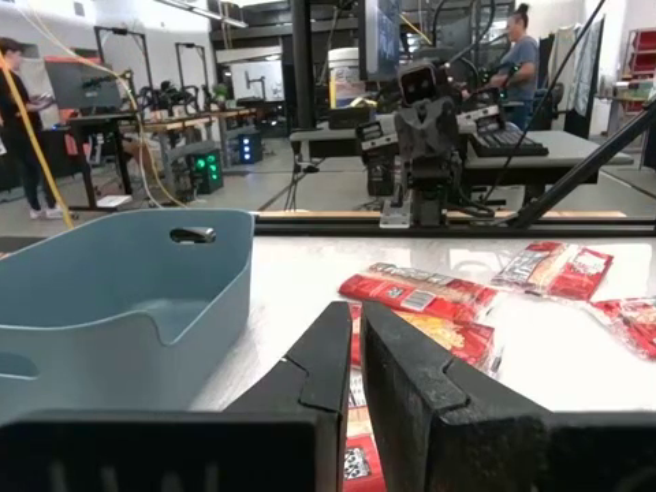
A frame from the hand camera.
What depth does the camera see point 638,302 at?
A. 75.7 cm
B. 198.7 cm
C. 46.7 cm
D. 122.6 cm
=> C
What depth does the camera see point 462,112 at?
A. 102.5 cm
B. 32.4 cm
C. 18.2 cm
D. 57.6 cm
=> D
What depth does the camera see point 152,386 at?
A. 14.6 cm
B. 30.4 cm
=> B
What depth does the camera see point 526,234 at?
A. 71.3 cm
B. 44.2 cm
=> A
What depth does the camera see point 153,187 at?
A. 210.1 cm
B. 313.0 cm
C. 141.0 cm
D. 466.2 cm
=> D
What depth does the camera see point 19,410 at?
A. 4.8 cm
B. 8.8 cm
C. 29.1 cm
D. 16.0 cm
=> C
